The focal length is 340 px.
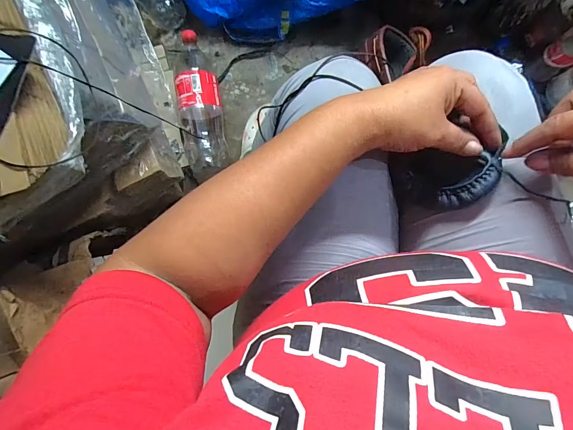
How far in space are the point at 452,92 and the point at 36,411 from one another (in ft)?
1.03

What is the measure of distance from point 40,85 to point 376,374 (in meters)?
0.43

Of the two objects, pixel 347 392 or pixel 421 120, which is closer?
pixel 347 392

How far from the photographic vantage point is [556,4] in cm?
59.8

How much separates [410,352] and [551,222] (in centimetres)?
24.4

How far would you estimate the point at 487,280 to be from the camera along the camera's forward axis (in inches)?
8.27

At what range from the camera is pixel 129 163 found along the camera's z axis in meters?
0.57

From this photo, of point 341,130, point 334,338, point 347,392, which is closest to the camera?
point 347,392

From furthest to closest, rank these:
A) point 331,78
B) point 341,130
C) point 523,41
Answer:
point 523,41
point 331,78
point 341,130

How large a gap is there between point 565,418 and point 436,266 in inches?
4.43

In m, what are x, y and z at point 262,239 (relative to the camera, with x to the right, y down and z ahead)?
(-0.017, 0.017, 0.240)

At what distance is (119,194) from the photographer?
606mm

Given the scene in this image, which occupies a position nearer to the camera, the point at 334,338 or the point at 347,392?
the point at 347,392

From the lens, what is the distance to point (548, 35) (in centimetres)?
63.1

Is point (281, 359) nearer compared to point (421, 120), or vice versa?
point (281, 359)

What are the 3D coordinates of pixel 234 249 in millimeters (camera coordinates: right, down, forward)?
(-35, 24, 231)

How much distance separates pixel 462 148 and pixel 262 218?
18.5 cm

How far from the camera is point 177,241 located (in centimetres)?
21.7

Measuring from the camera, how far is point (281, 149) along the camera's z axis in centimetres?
24.7

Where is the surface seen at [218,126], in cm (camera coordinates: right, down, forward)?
(-14.6, -19.0, 73.0)

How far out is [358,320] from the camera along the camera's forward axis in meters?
0.16

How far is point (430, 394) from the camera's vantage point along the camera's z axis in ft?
0.43

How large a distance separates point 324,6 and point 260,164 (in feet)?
1.91
